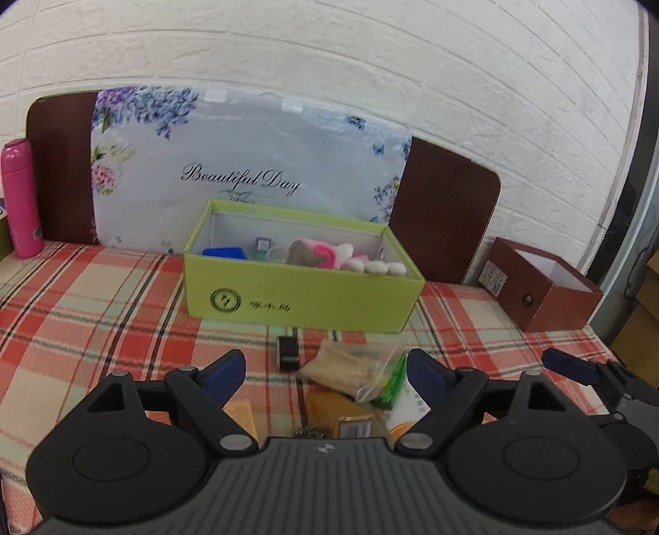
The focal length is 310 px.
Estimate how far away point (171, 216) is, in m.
0.422
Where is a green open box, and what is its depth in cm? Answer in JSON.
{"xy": [300, 294], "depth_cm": 34.1}
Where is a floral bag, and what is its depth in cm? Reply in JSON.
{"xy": [246, 164], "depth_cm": 40.2}
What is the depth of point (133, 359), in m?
0.265
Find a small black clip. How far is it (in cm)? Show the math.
Position in the image: (288, 351)
Edge pixels: (288, 336), (289, 373)
Span in pixels = √((289 − 288)² + (373 − 336)²) = 37 px
Real span ≈ 3.9 cm
Distance from the camera = focal length × real span / span in pixels = 310 × 3.9 / 37 = 32.7 cm
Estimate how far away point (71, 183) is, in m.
0.348
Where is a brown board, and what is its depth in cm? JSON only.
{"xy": [445, 217], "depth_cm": 50.8}
